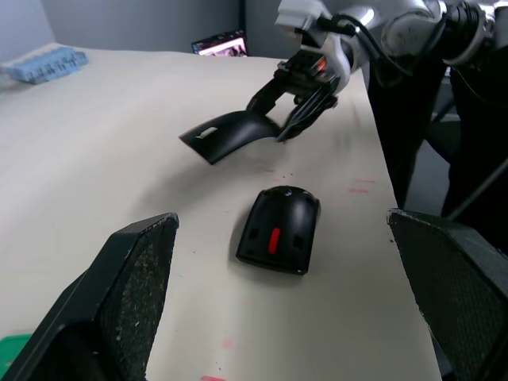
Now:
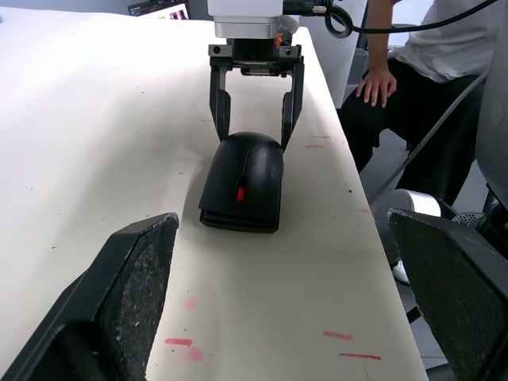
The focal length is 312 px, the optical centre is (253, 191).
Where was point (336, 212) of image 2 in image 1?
[374, 262]
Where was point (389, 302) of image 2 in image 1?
[423, 364]
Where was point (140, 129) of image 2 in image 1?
[194, 167]
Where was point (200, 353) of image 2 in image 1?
out of view
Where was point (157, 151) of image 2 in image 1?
[207, 189]
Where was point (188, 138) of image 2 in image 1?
[236, 177]
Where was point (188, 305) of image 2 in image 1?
[224, 345]
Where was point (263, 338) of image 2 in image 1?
out of view
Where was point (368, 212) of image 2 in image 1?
hidden
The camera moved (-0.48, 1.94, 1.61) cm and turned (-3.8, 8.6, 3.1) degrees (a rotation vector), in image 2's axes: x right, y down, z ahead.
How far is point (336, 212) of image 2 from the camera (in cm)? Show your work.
Match in image 1: (374, 262)
Lens distortion: small
Corrected for the turn = (374, 262) rotated by (3.8, -8.6, -3.1) degrees = (325, 233)
Parallax in y = 233 - 212 = 21 px
Pixels from centre = 233 - 191 = 42 px
Depth = (focal length · move down - pixels from centre · move ahead) / parallax = (312 · 1.94 - 42 · 1.61) / 21 = (605.28 - 67.62) / 21 = 537.66 / 21 = 25.6 cm
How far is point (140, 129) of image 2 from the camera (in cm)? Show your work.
Match in image 1: (194, 167)
Lens distortion: small
Corrected for the turn = (194, 167) rotated by (3.8, -8.6, -3.1) degrees = (141, 149)
Parallax in y = 149 - 129 = 20 px
Pixels from centre = 149 - 191 = -42 px
Depth = (focal length · move down - pixels from centre · move ahead) / parallax = (312 · 1.94 - (-42) · 1.61) / 20 = (605.28 - (-67.62)) / 20 = 672.9 / 20 = 33.6 cm
